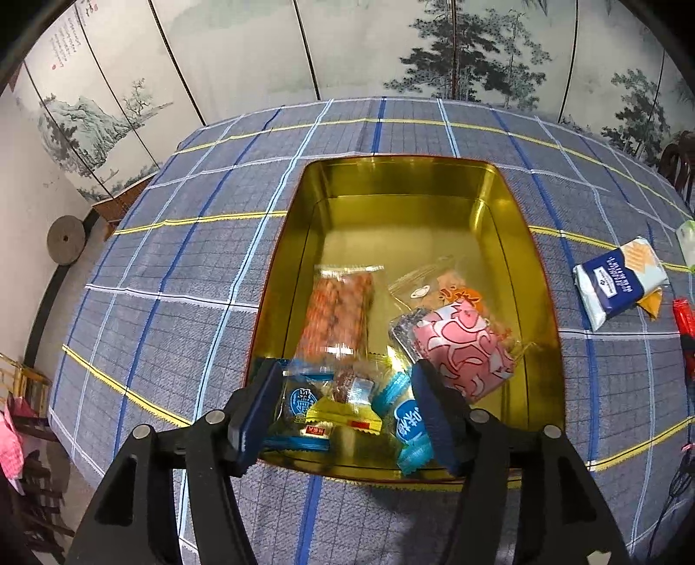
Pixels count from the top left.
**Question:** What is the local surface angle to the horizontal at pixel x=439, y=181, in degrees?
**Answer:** About 90°

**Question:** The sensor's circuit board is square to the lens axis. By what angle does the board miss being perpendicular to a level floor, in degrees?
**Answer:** About 57°

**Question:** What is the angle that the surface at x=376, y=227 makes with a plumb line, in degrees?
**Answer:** About 89°

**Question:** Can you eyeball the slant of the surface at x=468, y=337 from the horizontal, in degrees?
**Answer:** About 5°

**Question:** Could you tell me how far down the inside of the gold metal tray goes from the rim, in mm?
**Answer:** About 45 mm

